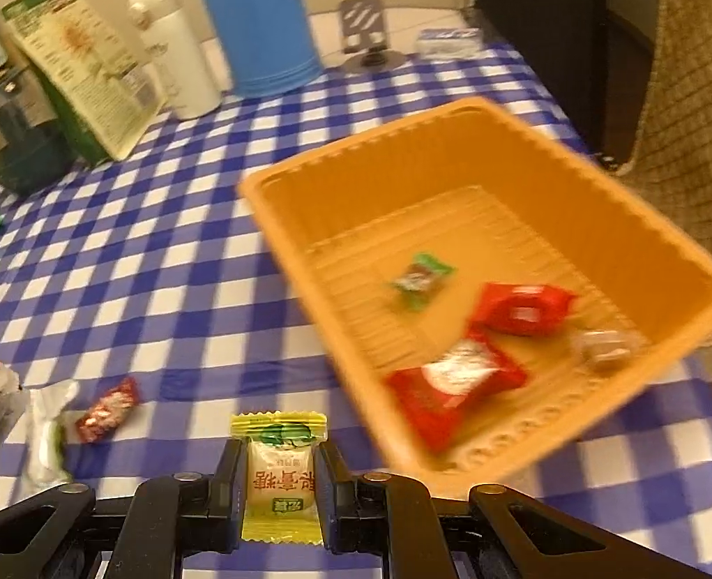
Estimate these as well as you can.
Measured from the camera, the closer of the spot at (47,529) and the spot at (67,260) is the spot at (47,529).
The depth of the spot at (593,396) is 8.2 inches.
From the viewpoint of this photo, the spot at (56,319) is 15.9 inches away.
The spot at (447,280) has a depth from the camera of 14.2 inches.
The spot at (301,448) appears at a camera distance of 5.2 inches.
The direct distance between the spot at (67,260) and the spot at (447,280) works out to 14.5 inches.
